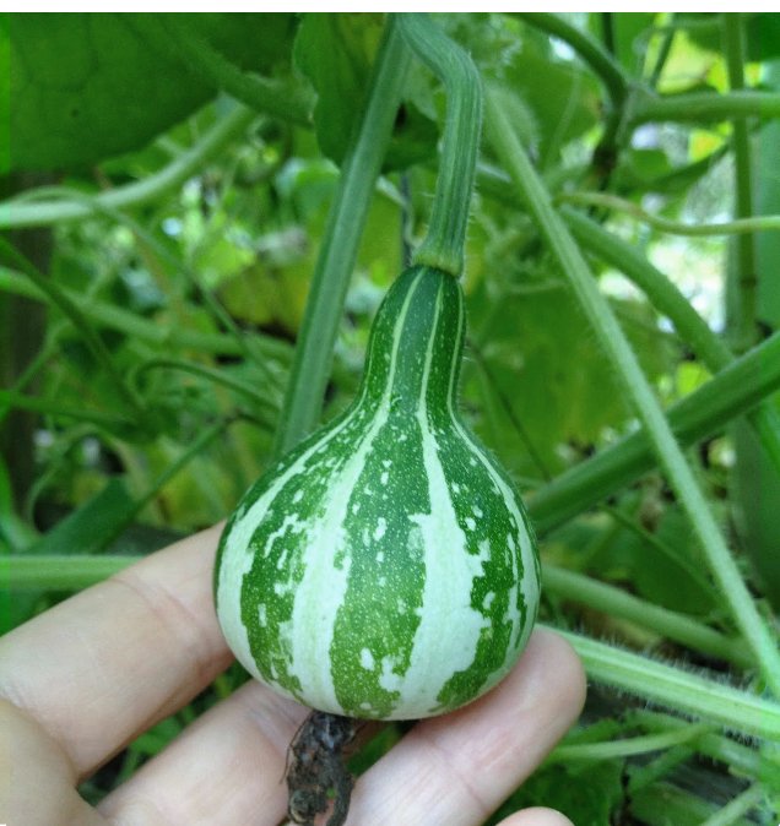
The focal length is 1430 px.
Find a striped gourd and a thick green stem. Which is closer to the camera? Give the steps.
Striped gourd: at (384, 538), depth ≈ 21.4 cm
Thick green stem: at (341, 245), depth ≈ 25.5 cm
Depths: 21.4 < 25.5
Answer: striped gourd
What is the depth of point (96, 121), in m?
0.305
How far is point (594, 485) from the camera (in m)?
0.275
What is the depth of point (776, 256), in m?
0.303
